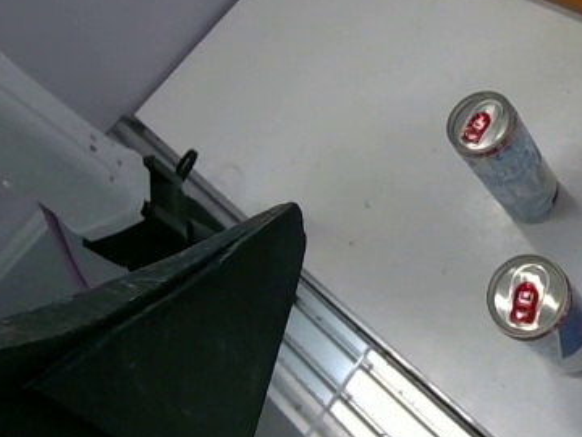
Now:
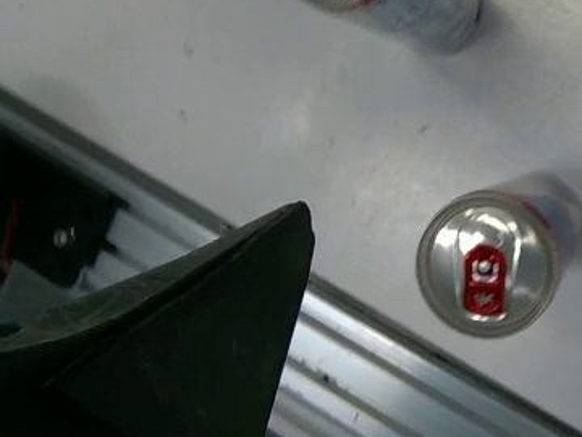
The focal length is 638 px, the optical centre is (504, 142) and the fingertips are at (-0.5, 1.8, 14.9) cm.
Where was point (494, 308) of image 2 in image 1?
[528, 319]
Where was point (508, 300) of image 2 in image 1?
[537, 314]
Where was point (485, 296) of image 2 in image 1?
[523, 312]
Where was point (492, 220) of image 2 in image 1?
[536, 268]
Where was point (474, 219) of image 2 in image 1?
[525, 267]
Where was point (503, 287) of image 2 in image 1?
[535, 306]
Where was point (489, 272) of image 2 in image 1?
[528, 298]
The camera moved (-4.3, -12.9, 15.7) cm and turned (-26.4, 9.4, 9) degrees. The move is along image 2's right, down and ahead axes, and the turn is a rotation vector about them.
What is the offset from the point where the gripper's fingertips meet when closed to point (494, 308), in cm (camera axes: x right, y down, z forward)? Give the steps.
In image 1: (528, 319)
Lens distortion: small
Without the rotation = (528, 319) rotated by (26.4, -9.4, -9) degrees = (426, 22)
Shift in y = 22 − 308 = -286 px
Pixels from centre = 22 − 142 = -120 px
Depth = (focal length × move down − pixels from centre × move ahead) ÷ shift = (638 × (-12.9) − (-120) × 15.7) ÷ (-286) = (-8230.2 − (-1884)) ÷ (-286) = -6346.2 ÷ (-286) = 22.2 cm
Right of the camera = (x − centre x) × depth ÷ focal length = (494 − 504) × 22.2 ÷ 638 = -0.3 cm
Down from the camera = (y − centre y) × depth ÷ focal length = (308 − 142) × 22.2 ÷ 638 = 5.8 cm
From the fingertips = (right, down, depth) − fingertips = (-0.3, 5.8, 22.2) − (-0.5, 1.8, 14.9) = (0.2, 4.0, 7.3) cm
Between the fingers? no
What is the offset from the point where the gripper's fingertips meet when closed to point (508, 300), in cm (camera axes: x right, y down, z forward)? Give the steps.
In image 1: (537, 314)
Lens distortion: small
Without the rotation = (537, 314) rotated by (26.4, -9.4, -9) degrees = (434, 16)
Shift in y = 16 − 300 = -284 px
Pixels from centre = 16 − 142 = -126 px
Depth = (focal length × move down − pixels from centre × move ahead) ÷ shift = (638 × (-12.9) − (-126) × 15.7) ÷ (-284) = (-8230.2 − (-1978.2)) ÷ (-284) = -6252 ÷ (-284) = 22.0 cm
Right of the camera = (x − centre x) × depth ÷ focal length = (508 − 504) × 22.0 ÷ 638 = 0.1 cm
Down from the camera = (y − centre y) × depth ÷ focal length = (300 − 142) × 22.0 ÷ 638 = 5.4 cm
From the fingertips = (right, down, depth) − fingertips = (0.1, 5.4, 22.0) − (-0.5, 1.8, 14.9) = (0.6, 3.6, 7.1) cm
Between the fingers? no
